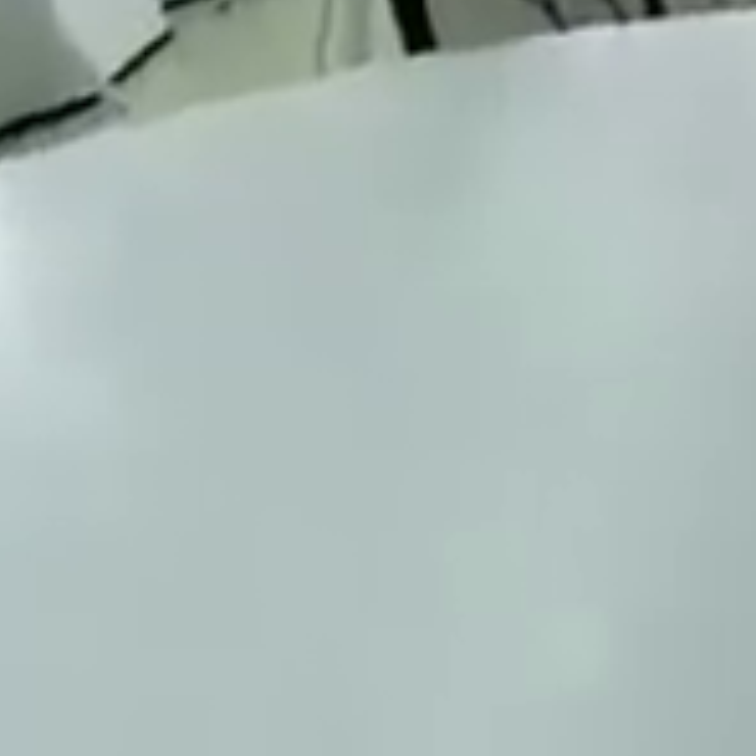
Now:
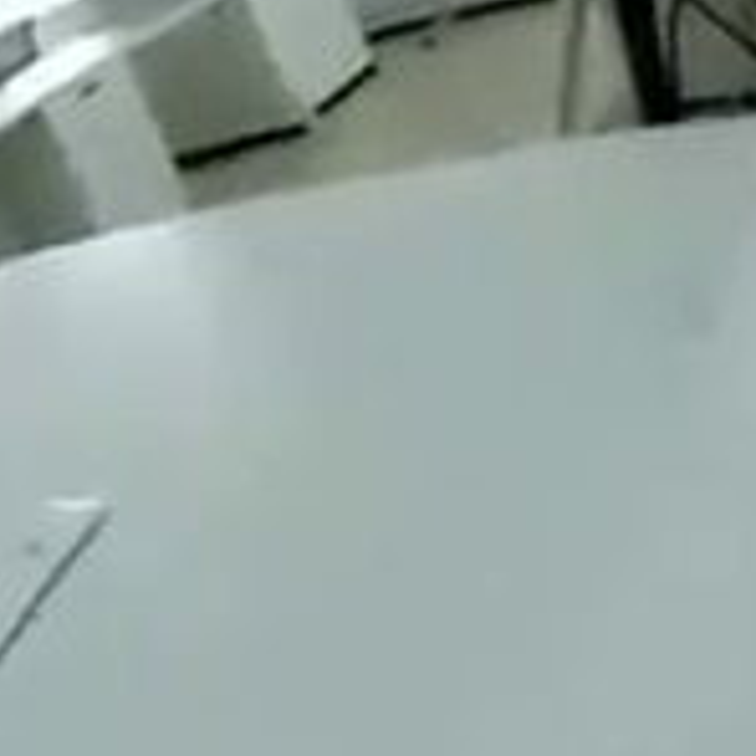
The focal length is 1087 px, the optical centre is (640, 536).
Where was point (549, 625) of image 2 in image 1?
[258, 524]
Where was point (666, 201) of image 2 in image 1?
[425, 131]
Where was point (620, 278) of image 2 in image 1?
[352, 199]
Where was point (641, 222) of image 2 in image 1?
[377, 146]
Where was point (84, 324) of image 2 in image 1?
out of view
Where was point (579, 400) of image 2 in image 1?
[302, 315]
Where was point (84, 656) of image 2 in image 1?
out of view
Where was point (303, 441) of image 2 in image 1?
[47, 377]
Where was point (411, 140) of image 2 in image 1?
[202, 105]
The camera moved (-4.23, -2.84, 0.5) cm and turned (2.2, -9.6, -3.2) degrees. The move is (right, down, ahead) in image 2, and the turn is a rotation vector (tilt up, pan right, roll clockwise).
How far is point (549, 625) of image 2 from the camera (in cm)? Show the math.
Same point in image 1: (258, 524)
Lens distortion: too large to triangulate
Depth ≈ 40.7 cm
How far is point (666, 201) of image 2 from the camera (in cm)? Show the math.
Same point in image 1: (425, 131)
Lens distortion: too large to triangulate
Depth ≈ 67.4 cm
